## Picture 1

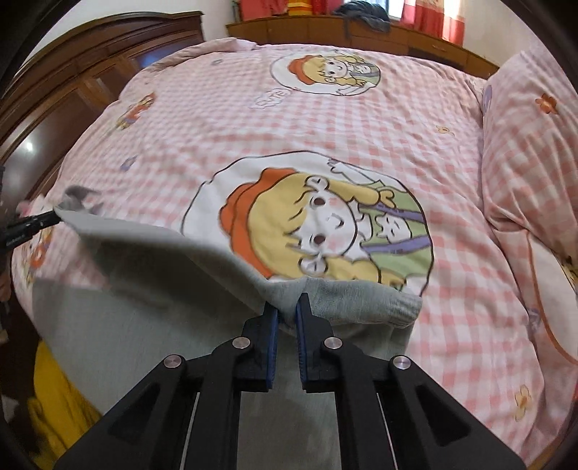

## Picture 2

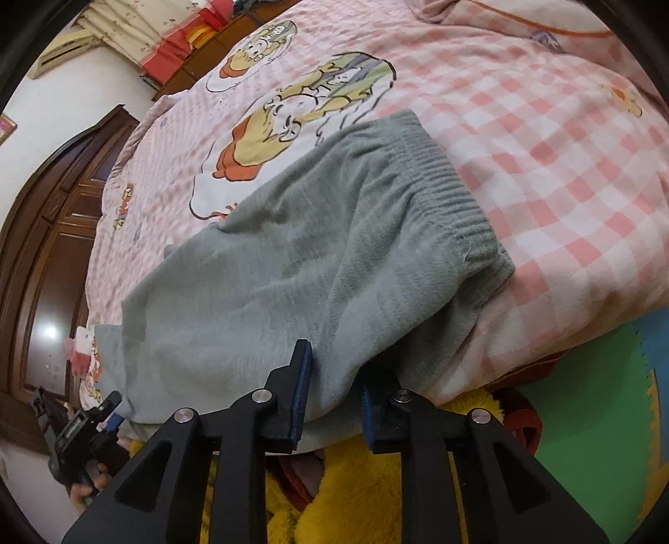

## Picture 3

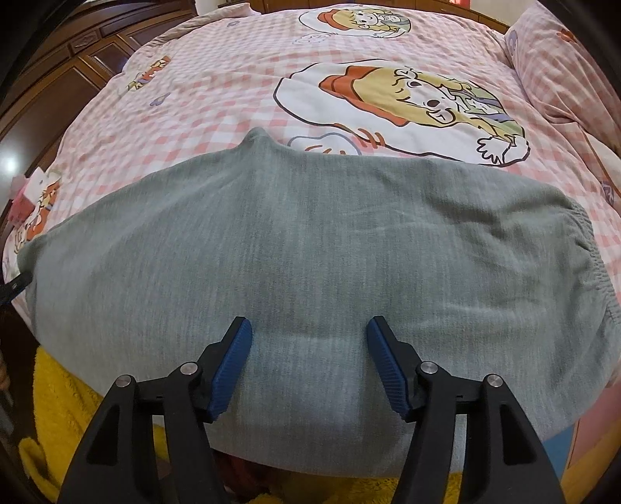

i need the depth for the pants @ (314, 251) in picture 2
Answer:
Approx. 0.144 m
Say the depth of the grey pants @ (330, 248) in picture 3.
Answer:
Approx. 0.122 m
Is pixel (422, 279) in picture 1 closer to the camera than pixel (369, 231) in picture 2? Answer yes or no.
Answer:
No
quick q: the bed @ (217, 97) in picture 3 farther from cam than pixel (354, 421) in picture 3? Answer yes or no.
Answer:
Yes
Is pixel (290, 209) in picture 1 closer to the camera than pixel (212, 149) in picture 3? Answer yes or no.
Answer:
No
